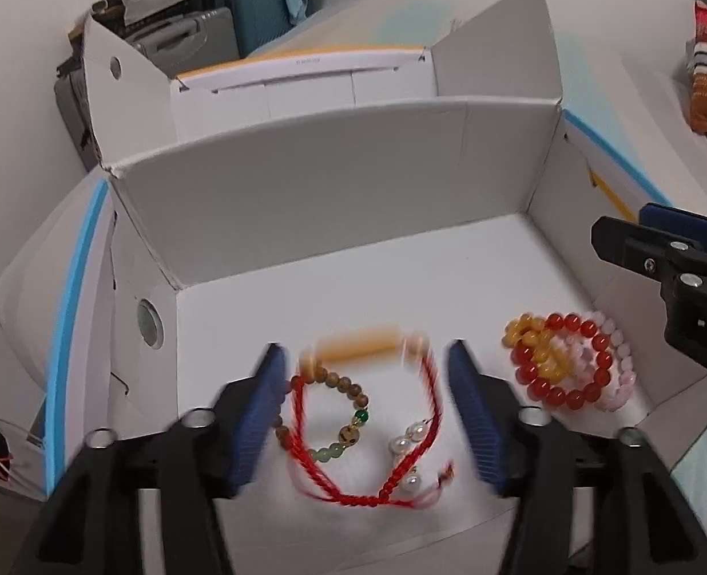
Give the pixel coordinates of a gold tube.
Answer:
(362, 347)

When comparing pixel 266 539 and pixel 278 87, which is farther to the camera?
pixel 278 87

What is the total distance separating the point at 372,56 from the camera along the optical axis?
376 millimetres

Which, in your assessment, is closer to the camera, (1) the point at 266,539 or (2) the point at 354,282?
(1) the point at 266,539

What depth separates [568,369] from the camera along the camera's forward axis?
205mm

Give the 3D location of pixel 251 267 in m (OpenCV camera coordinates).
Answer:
(-0.080, -0.015, 0.268)

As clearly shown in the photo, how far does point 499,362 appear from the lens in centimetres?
22.0

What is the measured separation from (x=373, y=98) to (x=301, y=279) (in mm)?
273

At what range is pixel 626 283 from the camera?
0.202 meters

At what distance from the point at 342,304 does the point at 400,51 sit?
1.154 feet

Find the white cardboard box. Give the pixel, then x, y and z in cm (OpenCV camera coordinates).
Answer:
(311, 212), at (-3.0, -5.3, 24.3)

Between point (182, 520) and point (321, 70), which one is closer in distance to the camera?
point (182, 520)

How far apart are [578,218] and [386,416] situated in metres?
0.212

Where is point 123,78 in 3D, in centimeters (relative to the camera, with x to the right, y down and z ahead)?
(-18.3, -15.8, 19.5)

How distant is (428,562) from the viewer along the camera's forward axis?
0.148 meters

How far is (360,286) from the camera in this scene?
0.262 meters

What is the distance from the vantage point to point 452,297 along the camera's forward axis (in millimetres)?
253

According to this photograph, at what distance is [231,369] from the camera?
0.733ft

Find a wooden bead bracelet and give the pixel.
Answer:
[337,418]

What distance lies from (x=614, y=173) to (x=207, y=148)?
268 mm
